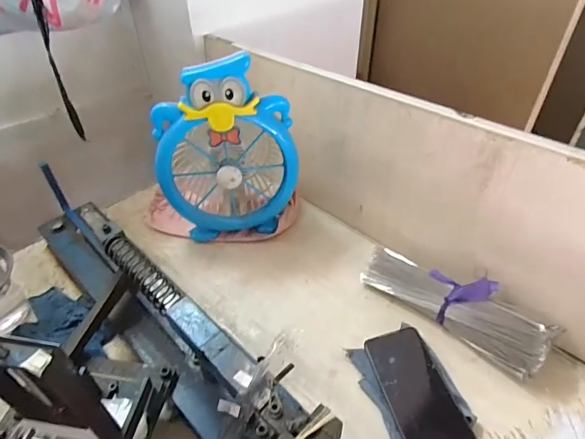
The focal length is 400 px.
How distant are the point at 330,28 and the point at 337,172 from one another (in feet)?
1.818

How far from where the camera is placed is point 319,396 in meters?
0.514

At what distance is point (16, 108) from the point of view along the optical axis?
3.503ft

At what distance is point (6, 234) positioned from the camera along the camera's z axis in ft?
3.563

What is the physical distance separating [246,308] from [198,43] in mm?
537

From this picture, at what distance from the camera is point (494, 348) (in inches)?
20.67

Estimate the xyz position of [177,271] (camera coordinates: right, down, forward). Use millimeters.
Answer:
(-193, 87, 675)

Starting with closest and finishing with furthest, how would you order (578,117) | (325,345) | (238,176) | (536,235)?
(536,235), (325,345), (238,176), (578,117)

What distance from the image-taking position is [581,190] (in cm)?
44.0

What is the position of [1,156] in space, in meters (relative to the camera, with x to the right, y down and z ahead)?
(-0.723, -0.157, 0.994)

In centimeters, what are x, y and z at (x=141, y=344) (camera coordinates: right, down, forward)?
(-19.7, 16.3, 52.1)

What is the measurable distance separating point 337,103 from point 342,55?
1.824 feet

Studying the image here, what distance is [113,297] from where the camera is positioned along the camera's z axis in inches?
21.27

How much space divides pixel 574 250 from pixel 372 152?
0.975ft

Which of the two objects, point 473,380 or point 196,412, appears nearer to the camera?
point 196,412

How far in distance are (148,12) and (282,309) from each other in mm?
747

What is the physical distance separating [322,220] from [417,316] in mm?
251

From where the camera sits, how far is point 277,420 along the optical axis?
340mm

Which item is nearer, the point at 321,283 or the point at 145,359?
the point at 145,359

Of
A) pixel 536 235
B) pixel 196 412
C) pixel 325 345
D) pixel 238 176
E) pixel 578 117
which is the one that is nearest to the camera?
pixel 196 412

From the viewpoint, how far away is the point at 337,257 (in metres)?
0.687

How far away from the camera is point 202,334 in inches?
15.58
